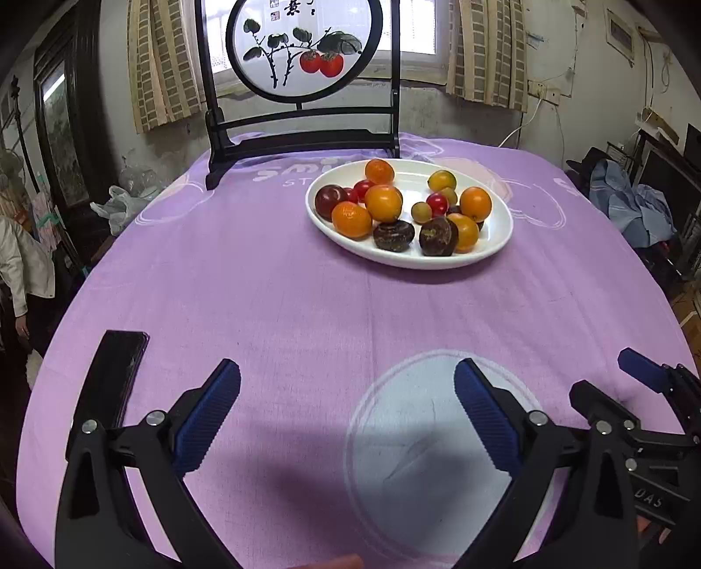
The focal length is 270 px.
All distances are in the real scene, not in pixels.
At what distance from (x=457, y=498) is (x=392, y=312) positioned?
0.158 m

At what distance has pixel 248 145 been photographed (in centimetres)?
45.2

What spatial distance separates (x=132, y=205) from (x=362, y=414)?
116.0 cm

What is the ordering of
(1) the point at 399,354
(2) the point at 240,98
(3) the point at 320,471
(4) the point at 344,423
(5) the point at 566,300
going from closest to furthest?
(3) the point at 320,471 < (4) the point at 344,423 < (1) the point at 399,354 < (5) the point at 566,300 < (2) the point at 240,98

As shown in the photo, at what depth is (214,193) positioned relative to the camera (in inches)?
15.95

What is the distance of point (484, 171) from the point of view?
0.408 meters

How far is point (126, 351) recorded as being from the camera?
191mm

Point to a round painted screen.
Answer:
(302, 47)

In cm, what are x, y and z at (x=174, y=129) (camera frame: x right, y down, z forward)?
(-81.0, -74.6, 91.0)

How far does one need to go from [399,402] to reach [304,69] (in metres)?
0.491

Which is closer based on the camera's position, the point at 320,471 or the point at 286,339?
the point at 320,471

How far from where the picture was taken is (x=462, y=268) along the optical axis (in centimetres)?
26.3

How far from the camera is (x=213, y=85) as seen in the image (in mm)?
352

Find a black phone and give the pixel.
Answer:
(109, 385)

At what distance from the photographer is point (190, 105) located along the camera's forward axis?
77.2cm

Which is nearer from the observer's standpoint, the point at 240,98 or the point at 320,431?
the point at 320,431

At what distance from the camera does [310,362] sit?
0.198m

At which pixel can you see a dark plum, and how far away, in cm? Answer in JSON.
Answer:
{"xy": [329, 201], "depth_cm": 28.4}

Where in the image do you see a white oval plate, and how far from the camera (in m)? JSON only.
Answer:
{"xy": [500, 238], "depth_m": 0.256}

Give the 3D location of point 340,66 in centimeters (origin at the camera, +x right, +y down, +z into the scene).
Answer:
(-1.0, -35.4, 32.1)

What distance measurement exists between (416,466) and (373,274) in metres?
0.175
